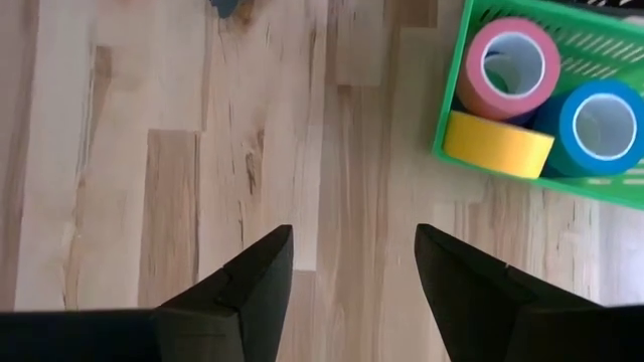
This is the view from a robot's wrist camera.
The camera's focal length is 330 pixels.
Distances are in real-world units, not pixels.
measured distance the point at 397,201 to the point at 468,183 = 57 mm
the point at 257,305 depth from viewpoint = 68 mm
distance from the point at 257,305 to the point at 38,179 = 267 mm
the point at 397,201 depth from viewpoint = 249 mm
the point at 621,85 distance from lens = 204 mm
depth to the point at 38,179 = 241 mm
